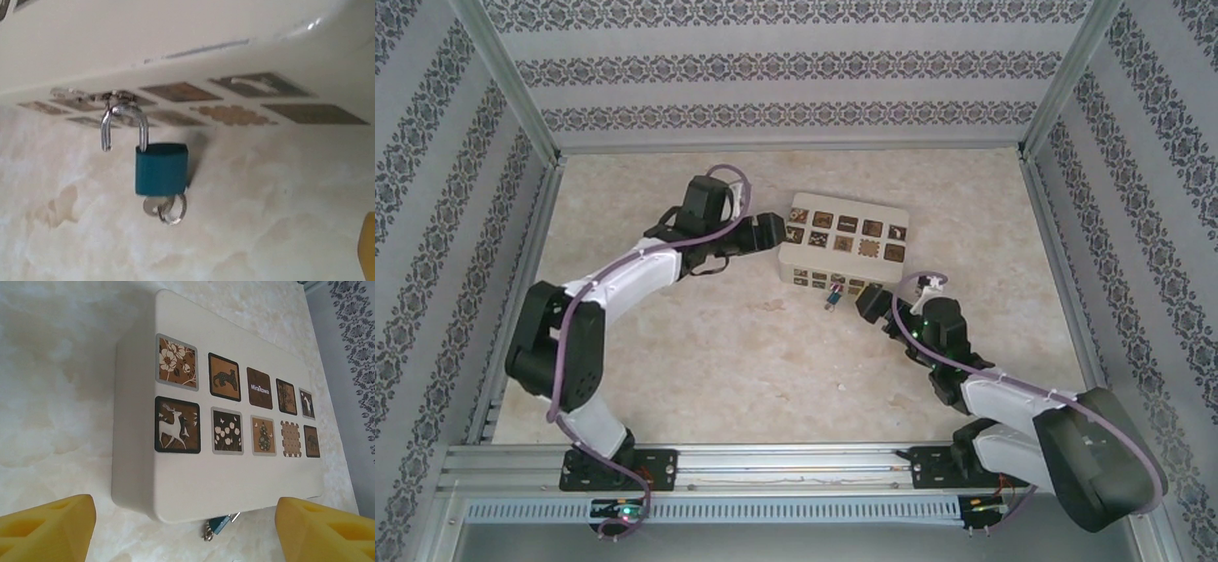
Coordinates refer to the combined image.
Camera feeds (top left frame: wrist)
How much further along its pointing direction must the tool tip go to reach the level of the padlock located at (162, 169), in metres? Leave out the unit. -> 0.080
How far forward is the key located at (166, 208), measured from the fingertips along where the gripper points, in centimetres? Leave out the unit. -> 8.8
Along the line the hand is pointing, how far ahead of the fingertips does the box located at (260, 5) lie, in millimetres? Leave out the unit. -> 17
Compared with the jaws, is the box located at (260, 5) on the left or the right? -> right
